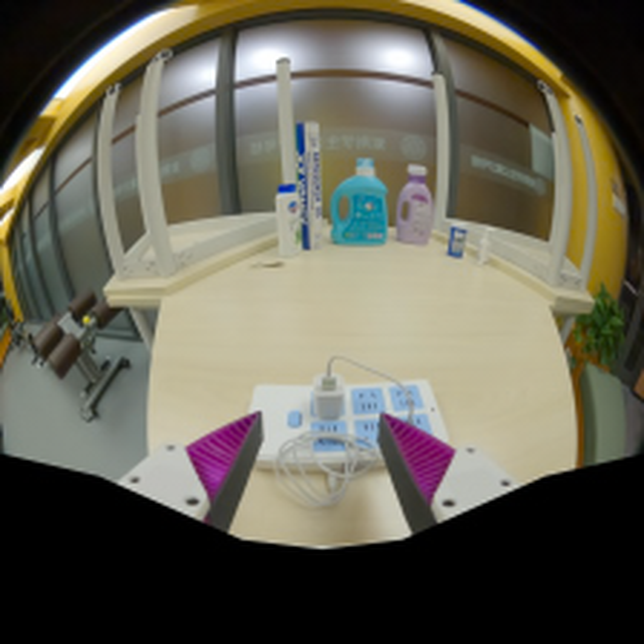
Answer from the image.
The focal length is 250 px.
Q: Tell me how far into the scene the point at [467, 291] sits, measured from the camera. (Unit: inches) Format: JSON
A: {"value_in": 20.2}
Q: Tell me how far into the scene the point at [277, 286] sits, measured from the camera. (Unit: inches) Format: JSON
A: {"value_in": 21.4}
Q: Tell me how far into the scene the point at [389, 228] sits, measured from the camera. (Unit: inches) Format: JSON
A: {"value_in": 37.4}
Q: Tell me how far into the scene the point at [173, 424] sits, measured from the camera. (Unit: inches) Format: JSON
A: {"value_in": 10.0}
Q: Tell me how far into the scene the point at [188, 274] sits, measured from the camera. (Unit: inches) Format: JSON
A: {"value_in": 22.4}
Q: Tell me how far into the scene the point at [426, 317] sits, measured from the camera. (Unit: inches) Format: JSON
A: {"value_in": 16.9}
